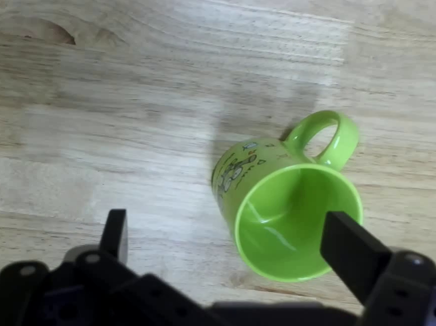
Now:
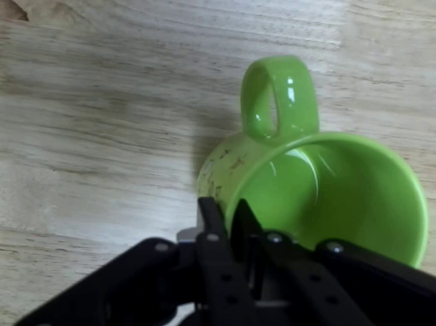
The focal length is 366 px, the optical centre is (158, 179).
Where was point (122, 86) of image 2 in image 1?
[157, 100]
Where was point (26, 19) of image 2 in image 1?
[73, 43]
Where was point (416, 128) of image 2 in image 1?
[404, 130]
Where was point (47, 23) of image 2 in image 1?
[91, 46]
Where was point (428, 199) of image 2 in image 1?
[410, 188]
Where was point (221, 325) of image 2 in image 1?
on the gripper
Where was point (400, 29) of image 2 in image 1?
[395, 47]
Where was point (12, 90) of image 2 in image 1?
[62, 104]
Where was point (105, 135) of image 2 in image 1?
[141, 141]
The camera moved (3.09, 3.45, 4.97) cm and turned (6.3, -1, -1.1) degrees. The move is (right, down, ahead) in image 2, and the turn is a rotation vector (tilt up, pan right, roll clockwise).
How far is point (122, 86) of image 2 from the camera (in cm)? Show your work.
Match in image 1: (157, 100)
Lens distortion: small
Without the rotation = (157, 100) rotated by (-6.3, 1, 1.1) degrees = (164, 141)
Shift in y = 141 - 86 = 55 px
Pixels from centre = 141 - 179 = -38 px
Depth = (focal length * move down - pixels from centre * move ahead) / shift = (366 * 3.45 - (-38) * 4.97) / 55 = (1262.7 - (-188.86)) / 55 = 1451.56 / 55 = 26.4 cm
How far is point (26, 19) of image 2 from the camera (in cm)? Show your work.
Match in image 1: (73, 43)
Lens distortion: small
Without the rotation = (73, 43) rotated by (-6.3, 1, 1.1) degrees = (85, 86)
Shift in y = 86 - 19 = 67 px
Pixels from centre = 86 - 179 = -93 px
Depth = (focal length * move down - pixels from centre * move ahead) / shift = (366 * 3.45 - (-93) * 4.97) / 67 = (1262.7 - (-462.21)) / 67 = 1724.91 / 67 = 25.7 cm
